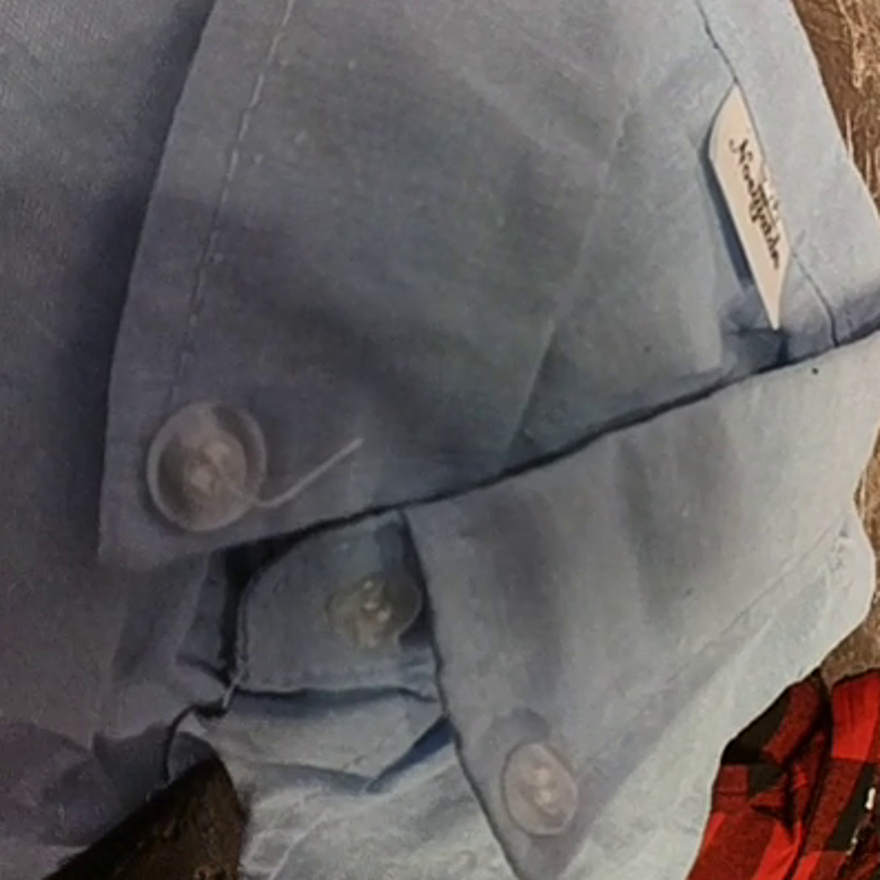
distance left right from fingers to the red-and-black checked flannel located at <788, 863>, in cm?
Best guess: 8.4cm to the right.
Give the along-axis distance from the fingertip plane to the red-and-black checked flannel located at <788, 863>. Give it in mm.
Around 80mm forward.
